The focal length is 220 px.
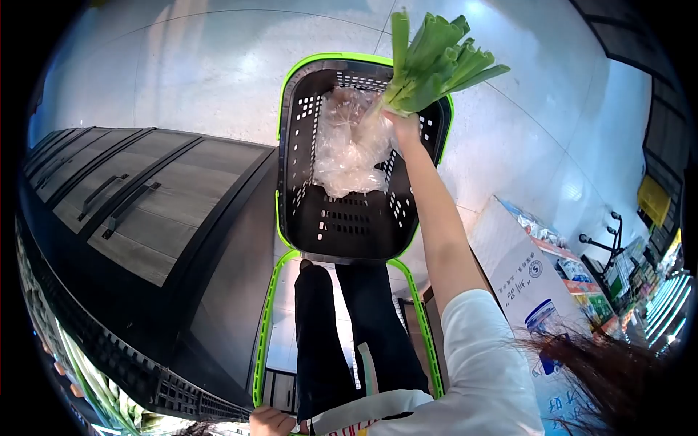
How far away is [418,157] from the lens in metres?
0.42

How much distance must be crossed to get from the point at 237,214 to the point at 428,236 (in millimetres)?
438

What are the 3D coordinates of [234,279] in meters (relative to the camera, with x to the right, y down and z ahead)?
(-0.324, 0.157, 0.508)

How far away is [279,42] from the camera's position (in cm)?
58.9

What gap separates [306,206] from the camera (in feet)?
2.24

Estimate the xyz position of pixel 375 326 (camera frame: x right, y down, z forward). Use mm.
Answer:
(45, 275, 528)

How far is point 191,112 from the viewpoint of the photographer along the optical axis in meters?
0.71

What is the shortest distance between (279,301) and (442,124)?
1.47 m

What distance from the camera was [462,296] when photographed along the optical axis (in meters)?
0.27

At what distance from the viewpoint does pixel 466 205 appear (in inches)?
40.64

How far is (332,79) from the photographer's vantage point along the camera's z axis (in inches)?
24.17

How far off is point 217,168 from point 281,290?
102.5cm

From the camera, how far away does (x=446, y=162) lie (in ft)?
2.94

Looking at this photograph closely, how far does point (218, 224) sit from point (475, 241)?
1129mm

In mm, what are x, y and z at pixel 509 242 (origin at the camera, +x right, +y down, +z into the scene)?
(670, 101, 819)

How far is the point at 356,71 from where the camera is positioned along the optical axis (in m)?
0.38

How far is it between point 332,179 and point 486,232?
787mm

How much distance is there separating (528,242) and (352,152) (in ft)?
2.58
